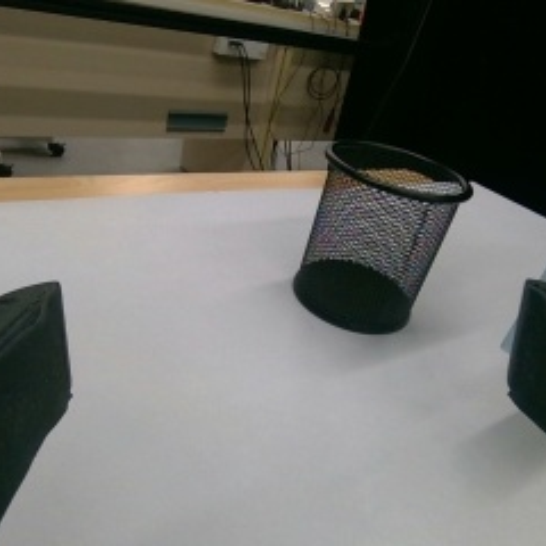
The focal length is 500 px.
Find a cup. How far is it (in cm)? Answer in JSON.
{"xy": [392, 194], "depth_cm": 26.5}
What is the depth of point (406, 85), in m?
1.39
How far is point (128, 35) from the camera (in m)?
1.33
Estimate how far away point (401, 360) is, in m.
0.29
